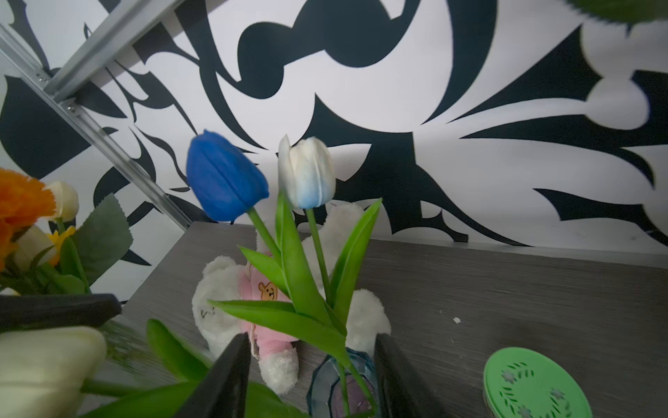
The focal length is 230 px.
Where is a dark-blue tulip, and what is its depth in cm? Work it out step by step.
Pixel: (228, 183)
Edge pixels: (194, 192), (246, 157)
Span in pixels = √((246 − 194)² + (192 − 157)²) = 63 px
True span ≈ 2.9 cm
Depth = focal length × true span / span in pixels = 230 × 2.9 / 63 = 10.6 cm
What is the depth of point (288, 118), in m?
0.353
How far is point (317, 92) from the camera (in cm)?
30.9
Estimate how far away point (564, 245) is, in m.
0.314
